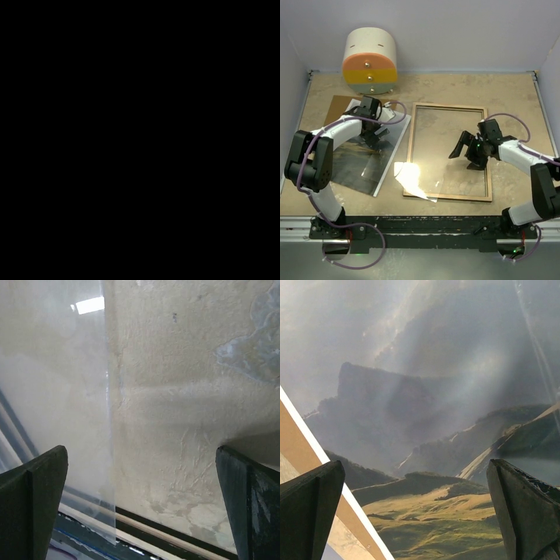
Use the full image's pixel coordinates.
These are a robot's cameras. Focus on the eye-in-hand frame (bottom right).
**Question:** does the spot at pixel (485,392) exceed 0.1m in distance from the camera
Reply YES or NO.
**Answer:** YES.

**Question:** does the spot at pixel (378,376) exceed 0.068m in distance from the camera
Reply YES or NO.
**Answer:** YES.

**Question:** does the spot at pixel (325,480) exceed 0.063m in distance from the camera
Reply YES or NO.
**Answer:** YES.

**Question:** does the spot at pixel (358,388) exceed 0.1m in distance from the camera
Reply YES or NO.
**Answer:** YES.

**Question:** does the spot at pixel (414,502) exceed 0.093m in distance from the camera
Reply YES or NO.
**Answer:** YES.

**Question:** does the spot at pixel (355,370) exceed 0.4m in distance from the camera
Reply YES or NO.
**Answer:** NO.

